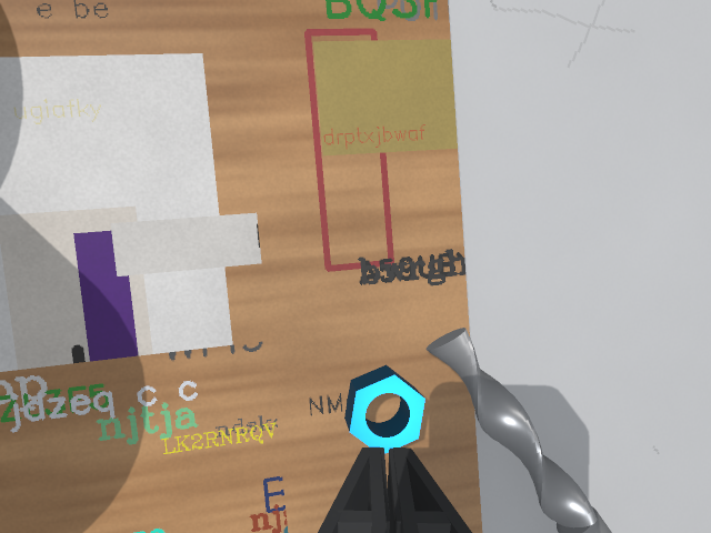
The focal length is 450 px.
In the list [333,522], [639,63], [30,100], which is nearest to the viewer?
[333,522]

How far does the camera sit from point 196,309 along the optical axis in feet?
0.334

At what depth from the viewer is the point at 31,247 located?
0.096 m

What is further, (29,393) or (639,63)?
(639,63)

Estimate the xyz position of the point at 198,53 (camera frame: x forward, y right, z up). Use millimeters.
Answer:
(99, -34, 46)

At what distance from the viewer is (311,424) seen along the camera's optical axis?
0.353 feet

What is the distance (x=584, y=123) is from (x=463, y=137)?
33mm

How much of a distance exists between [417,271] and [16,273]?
0.087 meters

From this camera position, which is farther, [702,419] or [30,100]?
[702,419]

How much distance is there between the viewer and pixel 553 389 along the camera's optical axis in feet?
0.395

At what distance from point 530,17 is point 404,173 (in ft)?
0.169

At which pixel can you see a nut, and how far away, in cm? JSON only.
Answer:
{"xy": [393, 426], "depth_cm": 10.6}

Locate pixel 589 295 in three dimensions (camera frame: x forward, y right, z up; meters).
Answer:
(0.120, 0.062, -0.008)

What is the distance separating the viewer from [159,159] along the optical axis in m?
0.099

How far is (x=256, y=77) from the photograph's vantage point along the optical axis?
10.1 cm

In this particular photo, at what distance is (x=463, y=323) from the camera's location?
0.368 feet

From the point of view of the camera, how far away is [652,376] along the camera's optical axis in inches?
4.92

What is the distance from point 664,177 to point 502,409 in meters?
0.077
